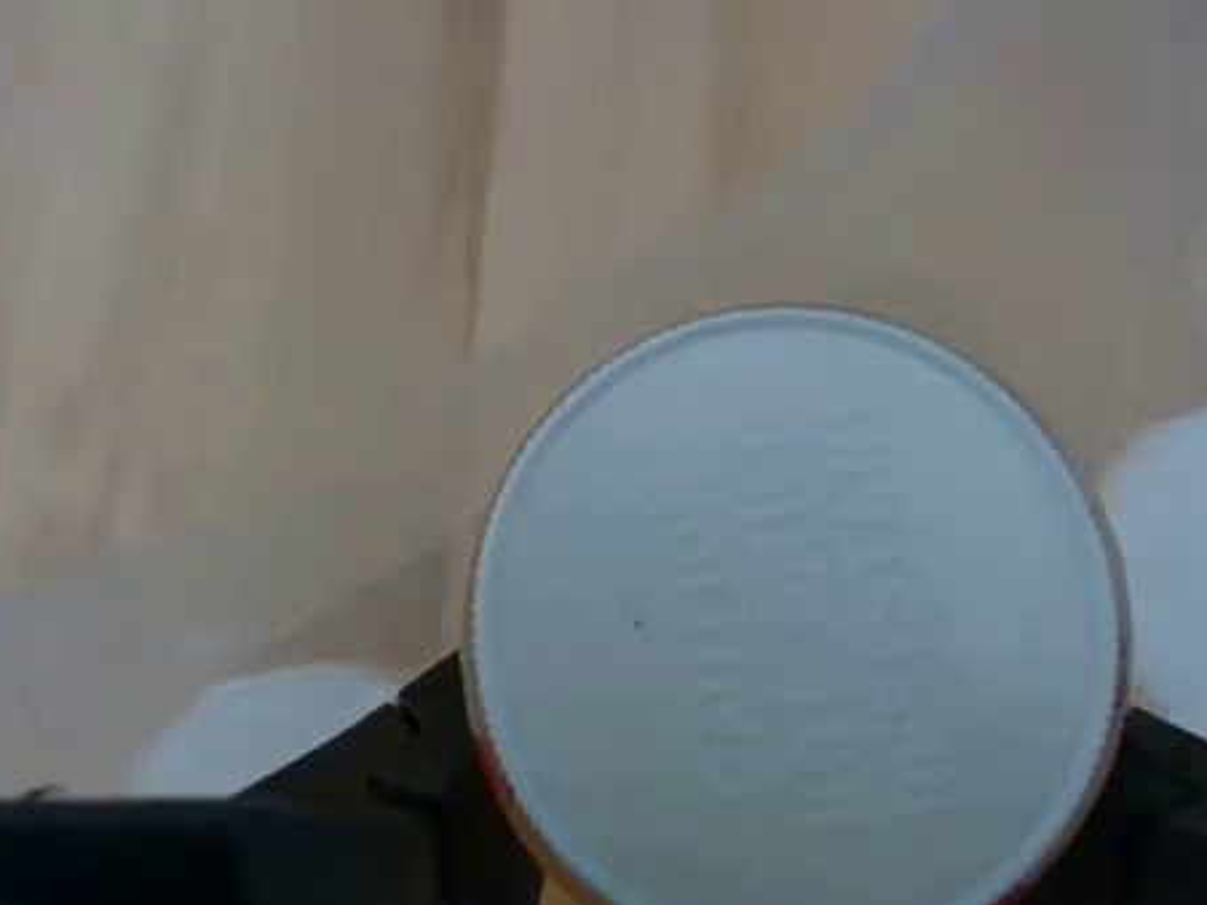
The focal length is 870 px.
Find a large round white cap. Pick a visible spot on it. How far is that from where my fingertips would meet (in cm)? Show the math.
Where the fingertips would meet: at (741, 643), depth ≈ 11.0 cm
Large round white cap: at (796, 630), depth ≈ 6.0 cm
Forward = object depth − fingertip depth = 6.0 − 11.0 = -5.0 cm
Right of the fingertips ≈ -0.1 cm
Down from the fingertips ≈ -0.9 cm
Total distance = √(forward² + right² + down²) = √((-5.0)² + (-0.1)² + (-0.9)²) = 5.1 cm
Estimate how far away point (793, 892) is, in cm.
5.5
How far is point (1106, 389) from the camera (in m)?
0.20
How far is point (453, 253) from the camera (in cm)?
19.0
